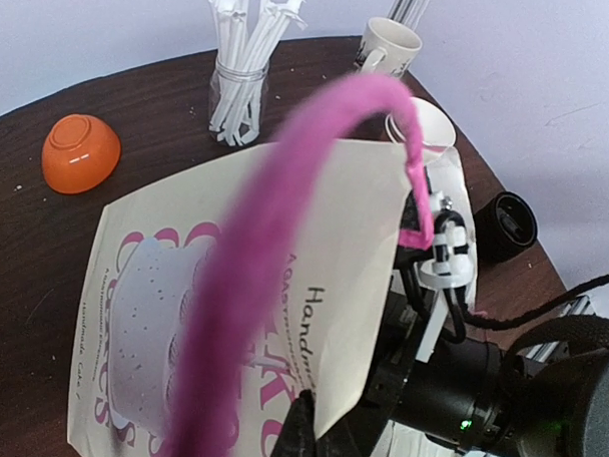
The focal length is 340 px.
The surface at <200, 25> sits 50.0 cm from the camera.
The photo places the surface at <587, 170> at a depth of 43.9 cm.
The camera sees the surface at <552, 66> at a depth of 43.2 cm.
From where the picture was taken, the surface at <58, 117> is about 40.7 cm away.
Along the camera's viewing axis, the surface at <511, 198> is 43.6 cm out.
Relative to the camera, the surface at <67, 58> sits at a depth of 40.5 cm.
